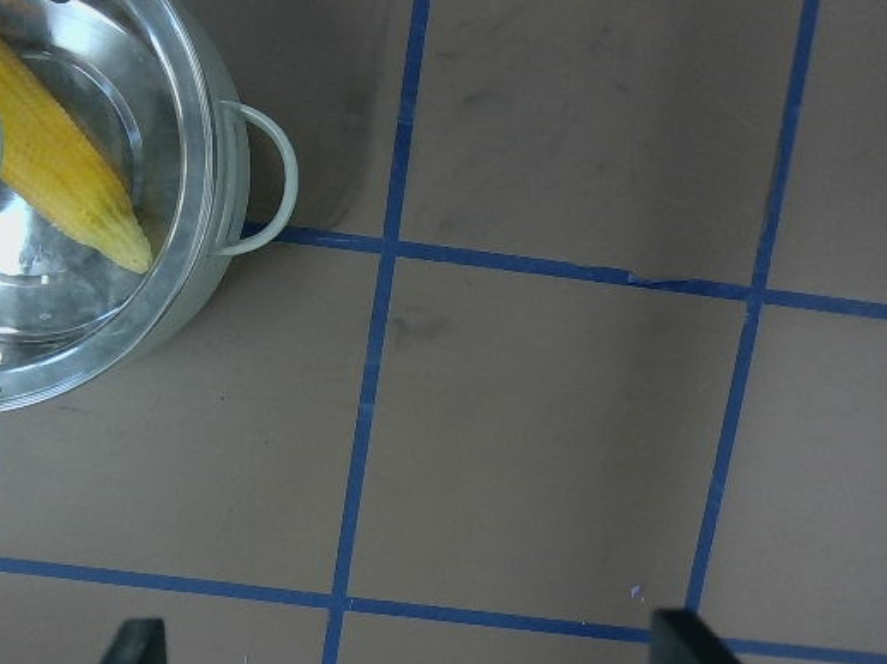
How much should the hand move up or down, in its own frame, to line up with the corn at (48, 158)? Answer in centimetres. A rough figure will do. The gripper should go 13 centimetres up.
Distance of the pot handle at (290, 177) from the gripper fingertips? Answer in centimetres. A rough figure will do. About 25 centimetres straight-line.
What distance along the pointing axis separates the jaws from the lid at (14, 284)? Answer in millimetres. I'd say 265 millimetres.
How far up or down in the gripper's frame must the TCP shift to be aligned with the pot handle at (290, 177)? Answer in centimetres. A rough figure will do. It's 11 centimetres up.
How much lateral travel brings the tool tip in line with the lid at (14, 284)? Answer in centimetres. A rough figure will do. 19 centimetres left.
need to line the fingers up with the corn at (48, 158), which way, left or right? It's left for the corn at (48, 158).
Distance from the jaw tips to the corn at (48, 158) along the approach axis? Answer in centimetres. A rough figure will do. Around 25 centimetres to go.
